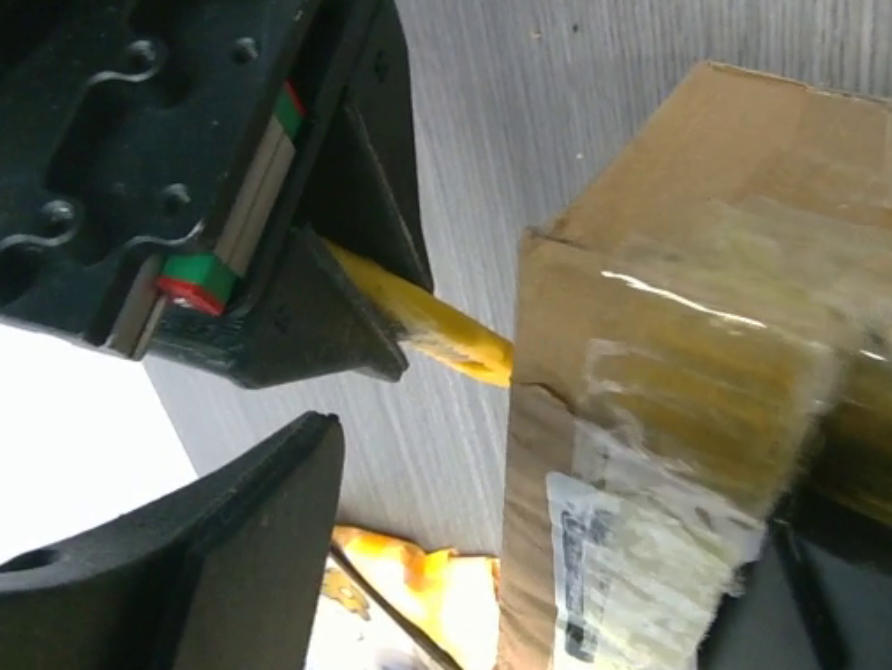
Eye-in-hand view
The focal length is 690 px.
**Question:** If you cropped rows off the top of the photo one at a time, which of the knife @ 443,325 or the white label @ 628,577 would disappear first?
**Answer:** The knife

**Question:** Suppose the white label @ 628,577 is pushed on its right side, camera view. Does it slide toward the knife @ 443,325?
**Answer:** Yes

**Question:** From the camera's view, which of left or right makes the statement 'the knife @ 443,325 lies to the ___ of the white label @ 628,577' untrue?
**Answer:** Right

